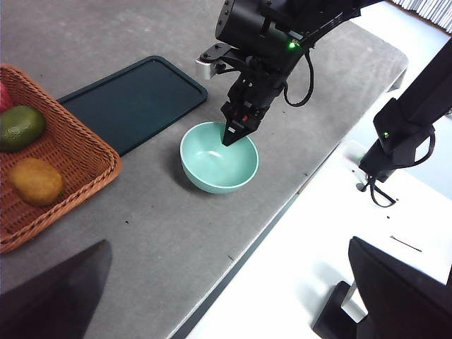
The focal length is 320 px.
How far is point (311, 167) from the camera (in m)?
0.605
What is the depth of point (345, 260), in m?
0.501
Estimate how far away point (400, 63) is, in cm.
90.5
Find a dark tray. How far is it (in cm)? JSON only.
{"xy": [131, 105], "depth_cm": 59.8}
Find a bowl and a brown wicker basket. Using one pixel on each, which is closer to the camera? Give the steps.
Bowl: pixel (217, 167), depth ≈ 54.8 cm
Brown wicker basket: pixel (88, 164), depth ≈ 48.1 cm
Comparison: 48.1 < 54.8
Answer: brown wicker basket
